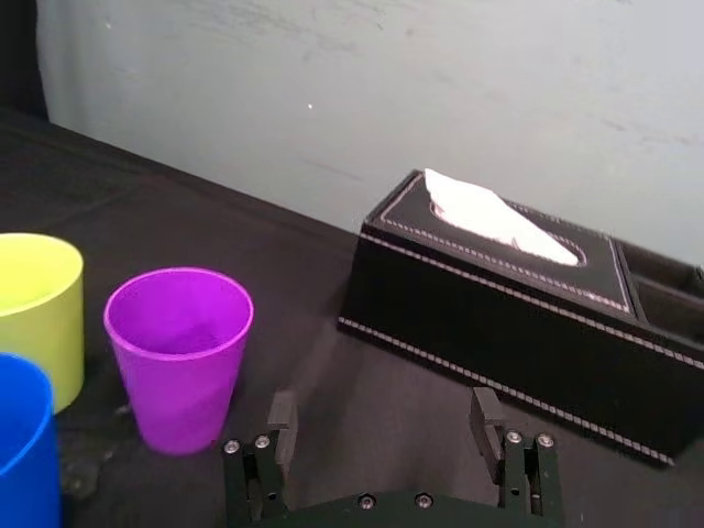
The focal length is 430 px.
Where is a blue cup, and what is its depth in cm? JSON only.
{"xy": [30, 484], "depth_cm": 14.0}
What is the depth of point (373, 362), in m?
0.31
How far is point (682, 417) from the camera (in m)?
0.26
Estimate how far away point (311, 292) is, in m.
0.36
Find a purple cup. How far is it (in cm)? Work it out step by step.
Position in the image: (177, 321)
Endpoints: (163, 269), (218, 434)
Span in the image = √((218 − 163)² + (434 − 269)²) = 174 px
Physical span ≈ 9.2 cm
Distance = focal length × physical span / span in the image = 430 × 9.2 / 174 = 22.7 cm
